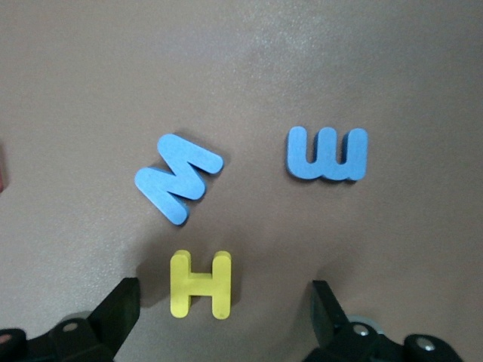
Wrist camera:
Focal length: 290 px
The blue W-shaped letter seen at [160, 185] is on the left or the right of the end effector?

left

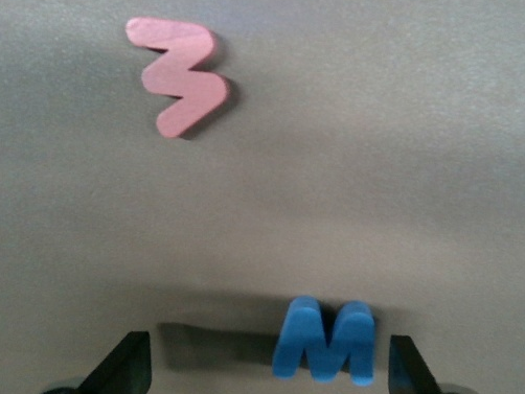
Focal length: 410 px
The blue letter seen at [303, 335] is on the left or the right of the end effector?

right

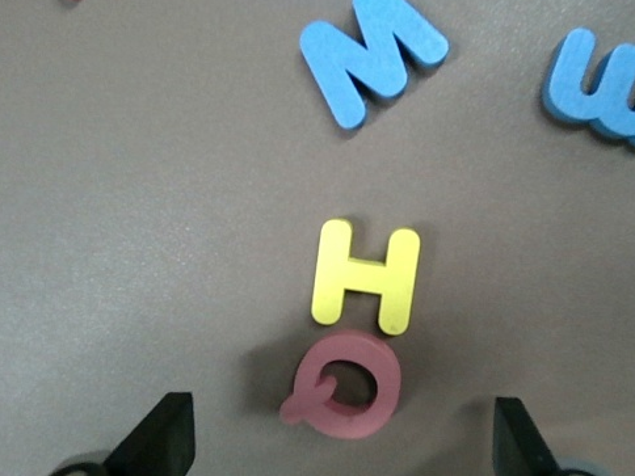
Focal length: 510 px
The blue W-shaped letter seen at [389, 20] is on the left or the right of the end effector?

right

